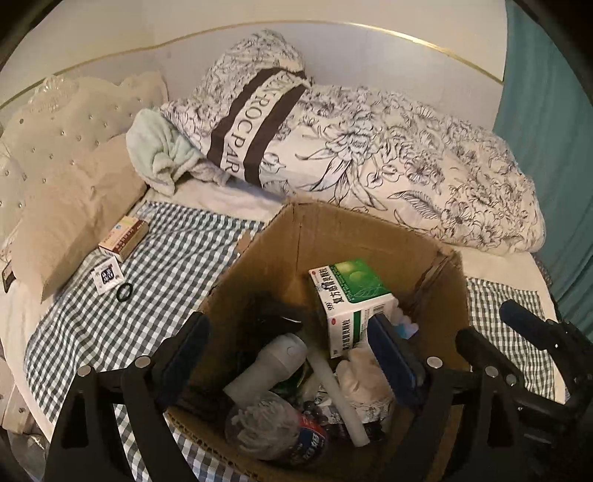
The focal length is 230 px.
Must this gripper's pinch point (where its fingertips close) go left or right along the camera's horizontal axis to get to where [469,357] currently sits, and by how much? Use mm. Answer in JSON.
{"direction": "right", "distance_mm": 102}

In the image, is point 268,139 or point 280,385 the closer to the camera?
point 280,385

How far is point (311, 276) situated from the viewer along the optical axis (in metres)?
0.286

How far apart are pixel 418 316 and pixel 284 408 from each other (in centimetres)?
22.5

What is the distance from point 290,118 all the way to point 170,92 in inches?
53.91

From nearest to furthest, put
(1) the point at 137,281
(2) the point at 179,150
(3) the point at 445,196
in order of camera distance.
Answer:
(1) the point at 137,281
(3) the point at 445,196
(2) the point at 179,150

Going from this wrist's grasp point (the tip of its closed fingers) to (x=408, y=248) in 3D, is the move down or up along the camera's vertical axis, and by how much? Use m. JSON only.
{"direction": "up", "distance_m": 0.042}

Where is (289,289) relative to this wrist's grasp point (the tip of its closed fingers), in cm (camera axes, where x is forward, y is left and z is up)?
(22.5, -0.3, -2.0)

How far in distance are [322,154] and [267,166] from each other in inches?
4.34

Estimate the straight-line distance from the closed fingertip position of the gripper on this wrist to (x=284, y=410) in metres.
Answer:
0.105

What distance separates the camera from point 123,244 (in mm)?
374

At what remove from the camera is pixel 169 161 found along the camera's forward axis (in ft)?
1.685

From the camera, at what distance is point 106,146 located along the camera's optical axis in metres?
0.486

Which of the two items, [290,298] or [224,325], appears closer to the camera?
[224,325]

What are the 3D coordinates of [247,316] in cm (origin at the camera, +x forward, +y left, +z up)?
(24.3, 4.4, -6.8)

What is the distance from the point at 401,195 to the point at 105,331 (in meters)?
0.603

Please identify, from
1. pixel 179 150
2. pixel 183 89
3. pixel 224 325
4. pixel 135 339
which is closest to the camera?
pixel 224 325

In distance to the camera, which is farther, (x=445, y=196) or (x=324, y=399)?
(x=445, y=196)

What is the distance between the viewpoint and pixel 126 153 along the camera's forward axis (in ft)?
1.585

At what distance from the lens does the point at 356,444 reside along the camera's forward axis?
0.171 meters

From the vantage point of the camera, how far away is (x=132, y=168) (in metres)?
0.485

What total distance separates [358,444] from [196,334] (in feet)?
0.705

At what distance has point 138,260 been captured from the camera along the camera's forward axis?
1.239 ft

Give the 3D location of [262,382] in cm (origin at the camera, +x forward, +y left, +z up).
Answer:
(19.8, 2.4, -12.4)

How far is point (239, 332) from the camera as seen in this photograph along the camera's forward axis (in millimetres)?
234

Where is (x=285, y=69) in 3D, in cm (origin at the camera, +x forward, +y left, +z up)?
(46.5, 0.6, 49.6)

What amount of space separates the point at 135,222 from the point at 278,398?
0.458 m
